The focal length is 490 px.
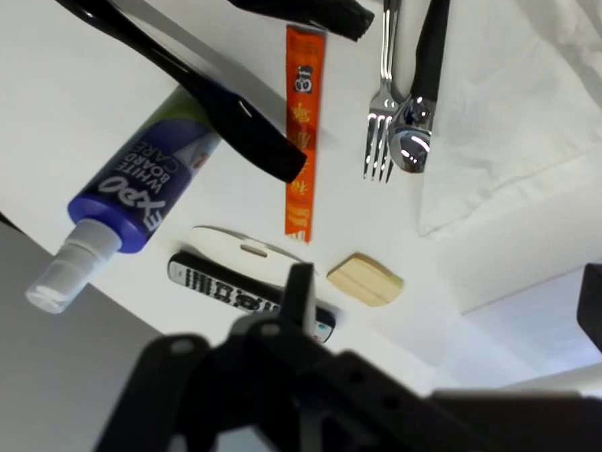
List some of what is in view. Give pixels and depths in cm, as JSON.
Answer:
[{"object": "white napkin", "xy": [518, 104], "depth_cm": 29.8}, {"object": "fork", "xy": [384, 117], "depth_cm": 34.0}]

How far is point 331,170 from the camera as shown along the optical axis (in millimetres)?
403

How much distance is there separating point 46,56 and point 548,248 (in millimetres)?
434

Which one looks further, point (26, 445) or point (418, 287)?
point (26, 445)

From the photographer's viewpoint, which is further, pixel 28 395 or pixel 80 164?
pixel 28 395

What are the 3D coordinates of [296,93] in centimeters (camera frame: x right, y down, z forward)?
(-0.3, -9.4, 34.9)

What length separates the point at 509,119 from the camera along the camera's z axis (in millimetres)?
308

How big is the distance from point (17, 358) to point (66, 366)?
12.0 cm

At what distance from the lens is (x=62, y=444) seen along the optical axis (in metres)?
1.320

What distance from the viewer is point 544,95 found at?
11.37 inches

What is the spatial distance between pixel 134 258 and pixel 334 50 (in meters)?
0.409

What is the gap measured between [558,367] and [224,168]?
405mm

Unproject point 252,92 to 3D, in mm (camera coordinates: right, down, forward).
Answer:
(-35, -98, 368)

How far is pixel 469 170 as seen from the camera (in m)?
0.349

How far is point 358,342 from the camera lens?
0.600 m

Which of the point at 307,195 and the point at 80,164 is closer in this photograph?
the point at 307,195

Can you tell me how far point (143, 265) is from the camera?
63.0 centimetres

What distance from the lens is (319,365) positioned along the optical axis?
3.75 inches
